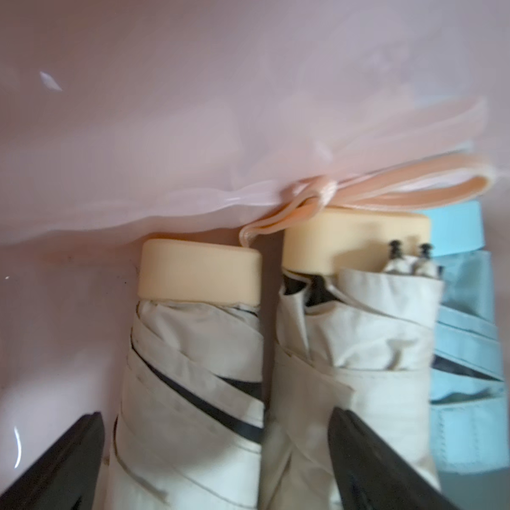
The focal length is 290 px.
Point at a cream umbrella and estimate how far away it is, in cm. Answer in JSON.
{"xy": [196, 366], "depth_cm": 10.6}
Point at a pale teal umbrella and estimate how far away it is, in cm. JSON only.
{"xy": [464, 375], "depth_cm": 13.0}
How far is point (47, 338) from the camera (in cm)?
12.9
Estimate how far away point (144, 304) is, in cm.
11.1
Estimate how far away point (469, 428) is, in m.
0.127
